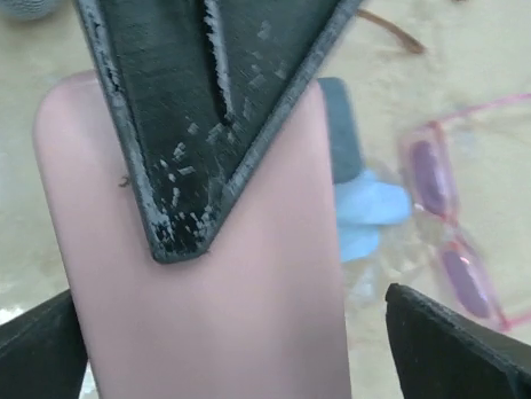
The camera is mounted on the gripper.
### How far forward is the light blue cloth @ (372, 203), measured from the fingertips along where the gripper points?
Close to 16.2 centimeters.

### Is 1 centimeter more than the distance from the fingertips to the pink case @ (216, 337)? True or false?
False

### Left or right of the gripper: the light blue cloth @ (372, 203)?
Should be right.

